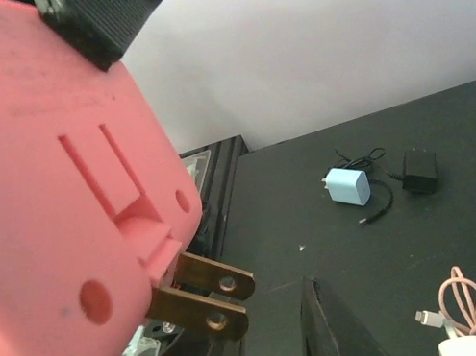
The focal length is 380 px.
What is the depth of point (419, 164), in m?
0.44
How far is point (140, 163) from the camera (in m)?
0.07
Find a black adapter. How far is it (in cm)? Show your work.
Location: (418, 162)
Edges: (403, 171), (437, 171)
Size in pixels = 437 - 403 = 34 px
True size ≈ 3.8 cm
Depth = focal length * true size / size in pixels = 380 * 3.8 / 34 = 42.5 cm
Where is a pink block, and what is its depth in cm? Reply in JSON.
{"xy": [79, 202], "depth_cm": 5.4}
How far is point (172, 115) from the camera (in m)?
0.73
